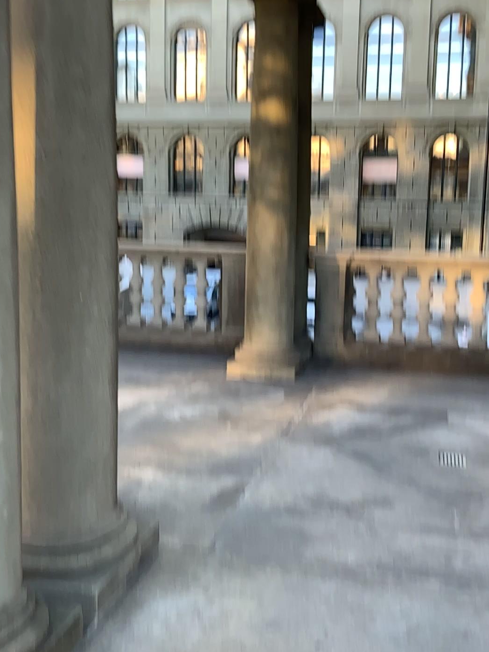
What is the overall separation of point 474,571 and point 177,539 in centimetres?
116

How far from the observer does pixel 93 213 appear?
2.60 m

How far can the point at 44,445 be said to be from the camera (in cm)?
266

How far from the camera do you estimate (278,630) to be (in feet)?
8.10

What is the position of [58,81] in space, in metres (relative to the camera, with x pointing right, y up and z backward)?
(-0.63, 0.83, -2.47)

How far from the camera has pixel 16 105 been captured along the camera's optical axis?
2314mm

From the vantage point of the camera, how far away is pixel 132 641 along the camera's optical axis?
2.45 m

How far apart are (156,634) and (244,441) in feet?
5.94

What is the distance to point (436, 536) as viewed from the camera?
10.1 ft

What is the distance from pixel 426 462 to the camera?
3.85m

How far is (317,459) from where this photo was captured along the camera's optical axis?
156 inches

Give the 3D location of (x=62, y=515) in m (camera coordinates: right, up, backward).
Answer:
(-0.66, -0.68, -2.74)

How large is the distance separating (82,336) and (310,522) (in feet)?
4.32

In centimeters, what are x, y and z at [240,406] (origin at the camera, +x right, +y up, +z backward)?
(-3, -54, -501)

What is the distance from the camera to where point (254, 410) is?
4.95 m

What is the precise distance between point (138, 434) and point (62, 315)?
1.73 metres
